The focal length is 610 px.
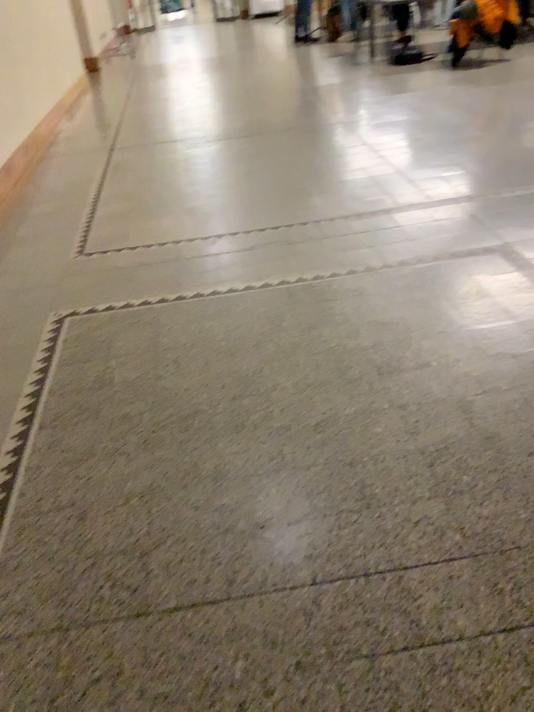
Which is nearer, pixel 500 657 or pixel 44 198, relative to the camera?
pixel 500 657

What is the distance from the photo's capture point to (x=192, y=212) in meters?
3.85

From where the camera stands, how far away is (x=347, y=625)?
1396mm

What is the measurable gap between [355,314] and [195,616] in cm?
147

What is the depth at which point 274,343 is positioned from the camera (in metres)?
2.44

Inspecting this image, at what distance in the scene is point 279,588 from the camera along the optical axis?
1.50 metres

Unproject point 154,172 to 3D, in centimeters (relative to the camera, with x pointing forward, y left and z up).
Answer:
(467, 86, 141)

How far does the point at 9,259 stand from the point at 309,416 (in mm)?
2294

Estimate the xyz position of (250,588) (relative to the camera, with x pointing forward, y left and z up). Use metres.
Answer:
(1.51, 0.04, -0.56)

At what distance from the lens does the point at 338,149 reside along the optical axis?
4.74 metres

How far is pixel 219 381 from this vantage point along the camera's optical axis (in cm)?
226

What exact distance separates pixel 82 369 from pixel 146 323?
0.39 meters

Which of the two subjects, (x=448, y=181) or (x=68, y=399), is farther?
(x=448, y=181)

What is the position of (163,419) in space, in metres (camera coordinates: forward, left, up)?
(2.10, 0.35, -0.22)

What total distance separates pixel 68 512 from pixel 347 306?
56.3 inches

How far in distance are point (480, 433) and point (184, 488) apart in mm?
912

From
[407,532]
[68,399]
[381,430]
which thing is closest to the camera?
[407,532]

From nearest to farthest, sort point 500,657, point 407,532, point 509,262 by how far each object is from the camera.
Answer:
point 500,657, point 407,532, point 509,262

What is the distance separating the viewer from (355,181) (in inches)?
160

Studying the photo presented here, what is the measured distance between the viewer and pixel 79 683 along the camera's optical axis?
1.34 m

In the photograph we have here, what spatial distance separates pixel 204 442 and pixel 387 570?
0.73m

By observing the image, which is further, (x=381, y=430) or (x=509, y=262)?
(x=509, y=262)

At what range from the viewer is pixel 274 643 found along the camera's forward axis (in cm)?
138
